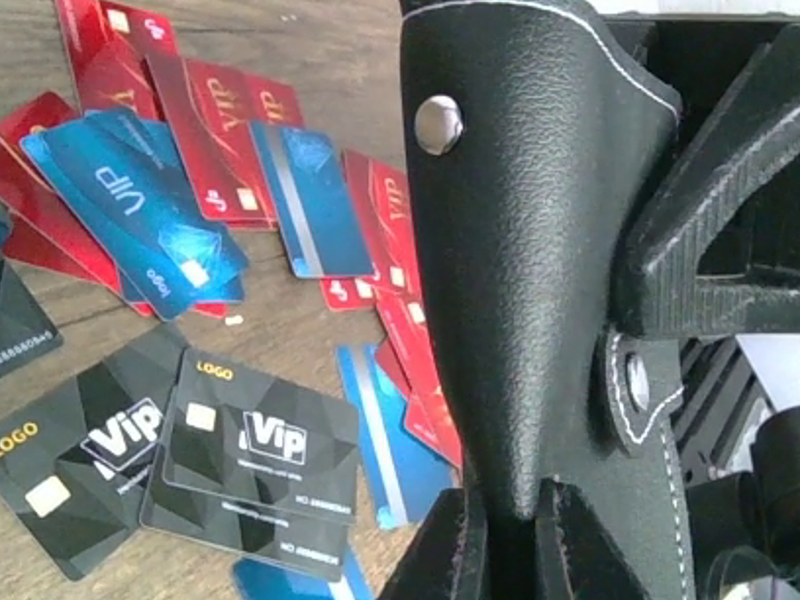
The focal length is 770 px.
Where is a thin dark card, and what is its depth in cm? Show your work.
Pixel: (253, 436)
Endpoints: (253, 502), (281, 379)
Apparent span = sqrt((281 - 253)^2 + (502 - 379)^2) = 126 px
Actual span: about 5.2 cm
Depth = focal length * actual span / apparent span = 770 * 5.2 / 126 = 31.8 cm
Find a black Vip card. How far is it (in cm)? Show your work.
Pixel: (65, 461)
Endpoints: (19, 516), (169, 396)
Apparent span = sqrt((169 - 19)^2 + (516 - 396)^2) = 192 px
Actual span: about 6.2 cm
Depth = focal length * actual span / apparent span = 770 * 6.2 / 192 = 24.9 cm
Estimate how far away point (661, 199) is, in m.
0.124
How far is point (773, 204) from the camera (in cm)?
16.0
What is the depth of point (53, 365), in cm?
25.7
